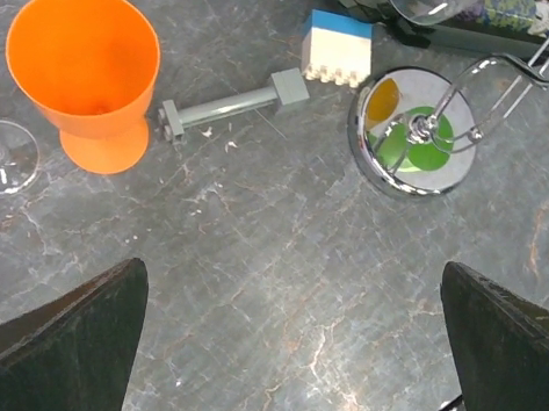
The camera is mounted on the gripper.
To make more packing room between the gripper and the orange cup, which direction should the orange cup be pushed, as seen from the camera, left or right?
Left
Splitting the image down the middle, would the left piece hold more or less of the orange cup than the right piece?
More
